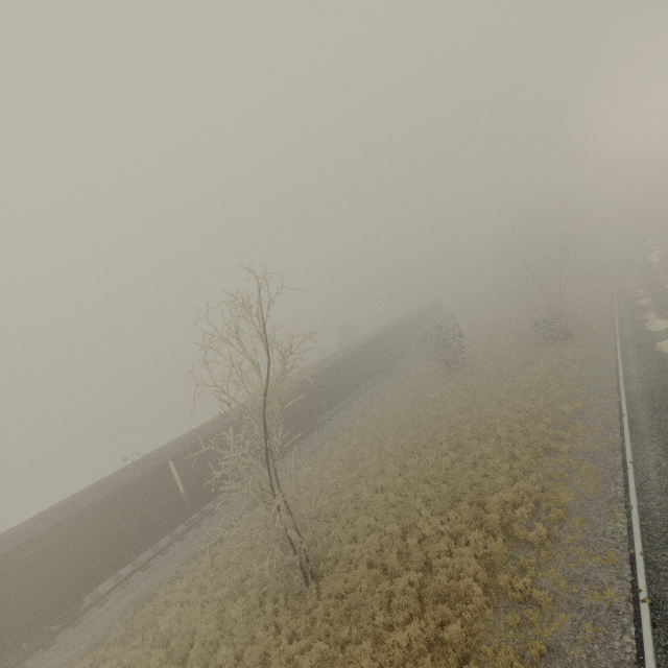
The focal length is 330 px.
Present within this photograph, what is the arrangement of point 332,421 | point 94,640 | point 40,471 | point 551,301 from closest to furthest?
point 94,640
point 332,421
point 551,301
point 40,471

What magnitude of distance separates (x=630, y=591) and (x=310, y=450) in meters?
19.4

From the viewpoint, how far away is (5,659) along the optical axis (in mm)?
13734

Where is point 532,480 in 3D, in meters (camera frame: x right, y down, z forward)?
(8.95, 6.60, 15.04)

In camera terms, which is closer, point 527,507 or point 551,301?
point 527,507

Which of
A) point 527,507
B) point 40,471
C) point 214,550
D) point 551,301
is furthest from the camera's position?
point 40,471

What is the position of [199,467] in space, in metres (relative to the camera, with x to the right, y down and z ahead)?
(-8.10, 8.04, 20.17)

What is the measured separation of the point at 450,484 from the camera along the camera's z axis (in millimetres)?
16625

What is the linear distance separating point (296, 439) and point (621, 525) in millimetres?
20078

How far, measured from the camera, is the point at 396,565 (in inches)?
496

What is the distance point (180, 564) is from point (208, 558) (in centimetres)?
149

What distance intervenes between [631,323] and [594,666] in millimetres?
30071

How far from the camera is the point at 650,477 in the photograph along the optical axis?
12.8m

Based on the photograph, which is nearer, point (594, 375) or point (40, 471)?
point (594, 375)

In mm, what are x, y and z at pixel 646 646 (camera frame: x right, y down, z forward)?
(7568, 7568, 8086)

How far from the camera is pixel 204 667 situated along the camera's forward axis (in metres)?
11.7

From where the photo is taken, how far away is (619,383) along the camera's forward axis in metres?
20.3

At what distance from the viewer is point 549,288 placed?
3103 centimetres

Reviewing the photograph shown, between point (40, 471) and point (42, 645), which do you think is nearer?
point (42, 645)

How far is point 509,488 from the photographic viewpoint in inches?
587
